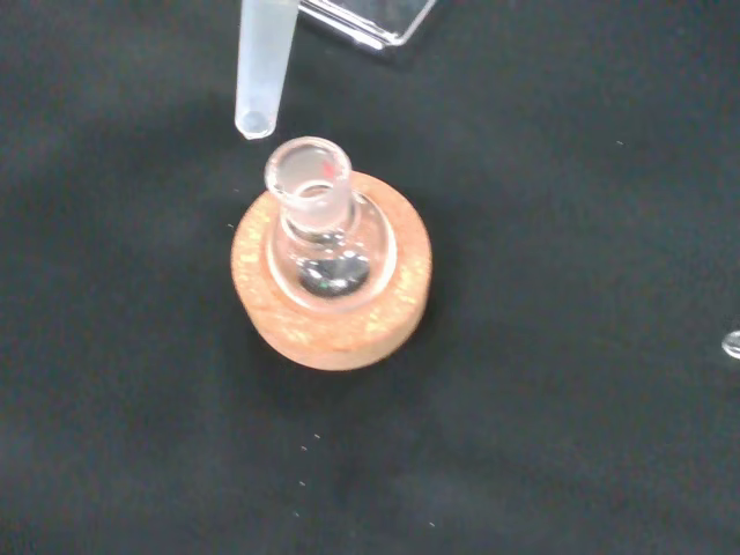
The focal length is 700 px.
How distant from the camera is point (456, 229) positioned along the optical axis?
318 millimetres

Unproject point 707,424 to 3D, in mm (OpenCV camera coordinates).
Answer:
(134, 59, 286)

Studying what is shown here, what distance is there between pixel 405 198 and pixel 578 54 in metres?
0.119

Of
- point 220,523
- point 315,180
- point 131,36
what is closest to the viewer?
point 315,180

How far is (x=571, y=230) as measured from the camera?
0.318 m

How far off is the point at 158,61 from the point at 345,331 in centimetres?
17.7

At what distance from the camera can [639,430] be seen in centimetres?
28.5

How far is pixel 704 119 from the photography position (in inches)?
13.41

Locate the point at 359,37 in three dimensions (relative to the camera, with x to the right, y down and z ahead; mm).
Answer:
(-7, -121, 357)

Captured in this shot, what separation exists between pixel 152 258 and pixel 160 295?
18 mm

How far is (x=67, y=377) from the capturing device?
292 millimetres

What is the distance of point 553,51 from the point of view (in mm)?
355

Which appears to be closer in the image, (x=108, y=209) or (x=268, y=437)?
(x=268, y=437)

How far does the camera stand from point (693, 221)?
32.0cm

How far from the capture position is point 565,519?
272 millimetres

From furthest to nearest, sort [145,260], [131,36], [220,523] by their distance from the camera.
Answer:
1. [131,36]
2. [145,260]
3. [220,523]

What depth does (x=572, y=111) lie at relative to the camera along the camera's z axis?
342 mm

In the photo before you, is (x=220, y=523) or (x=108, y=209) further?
(x=108, y=209)

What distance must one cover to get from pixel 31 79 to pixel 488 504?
28.9 cm

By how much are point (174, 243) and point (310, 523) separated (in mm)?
134

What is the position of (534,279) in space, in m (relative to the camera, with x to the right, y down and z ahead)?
(0.071, 0.000, 0.309)

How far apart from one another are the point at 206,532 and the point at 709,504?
193mm
